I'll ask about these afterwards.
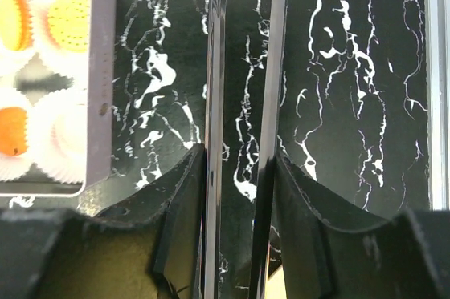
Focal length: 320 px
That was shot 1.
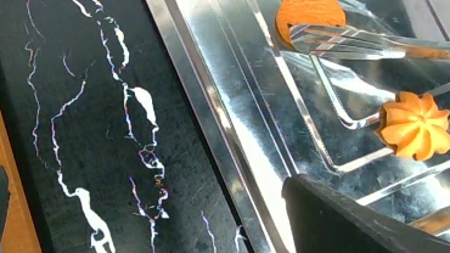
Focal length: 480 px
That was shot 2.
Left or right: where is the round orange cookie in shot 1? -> left
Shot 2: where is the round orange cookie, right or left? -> right
